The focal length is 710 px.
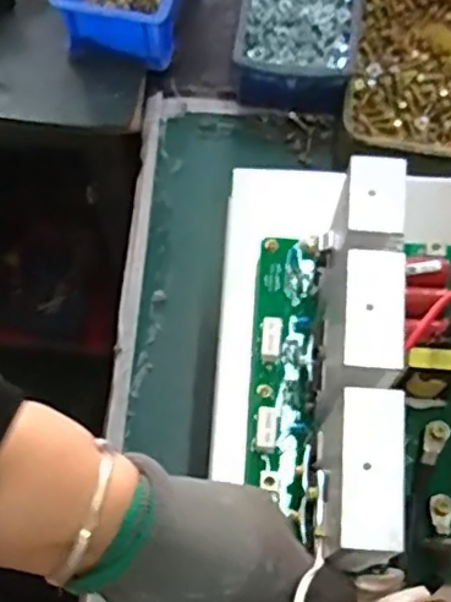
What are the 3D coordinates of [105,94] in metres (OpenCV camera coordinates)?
(-0.106, -0.169, 0.664)

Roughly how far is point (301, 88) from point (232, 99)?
0.204ft

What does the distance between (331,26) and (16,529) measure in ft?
1.722

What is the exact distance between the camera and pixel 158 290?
56.9 cm

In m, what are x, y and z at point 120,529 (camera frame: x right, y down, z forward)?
(-0.040, 0.086, 0.257)

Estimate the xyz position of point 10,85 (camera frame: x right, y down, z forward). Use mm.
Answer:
(-188, -179, 663)

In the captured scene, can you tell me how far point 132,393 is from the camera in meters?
0.534

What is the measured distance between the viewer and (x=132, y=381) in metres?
0.538

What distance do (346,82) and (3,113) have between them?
285mm

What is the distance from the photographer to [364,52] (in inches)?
26.18

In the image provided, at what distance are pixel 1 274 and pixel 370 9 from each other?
635mm

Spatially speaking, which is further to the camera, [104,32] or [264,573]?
[104,32]

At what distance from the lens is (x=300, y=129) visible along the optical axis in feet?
2.119

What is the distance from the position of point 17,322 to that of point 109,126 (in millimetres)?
506

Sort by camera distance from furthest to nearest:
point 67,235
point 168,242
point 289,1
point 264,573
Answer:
1. point 67,235
2. point 289,1
3. point 168,242
4. point 264,573

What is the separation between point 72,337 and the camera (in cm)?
111.0

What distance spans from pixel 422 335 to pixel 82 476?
203 mm

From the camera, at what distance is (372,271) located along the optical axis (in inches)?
13.20

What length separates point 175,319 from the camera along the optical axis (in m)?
0.560

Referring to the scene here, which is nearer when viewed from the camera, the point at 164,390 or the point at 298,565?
the point at 298,565

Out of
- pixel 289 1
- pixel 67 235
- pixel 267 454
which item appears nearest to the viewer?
pixel 267 454

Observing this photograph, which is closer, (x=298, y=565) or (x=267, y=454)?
(x=298, y=565)

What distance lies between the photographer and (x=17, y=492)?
245 mm
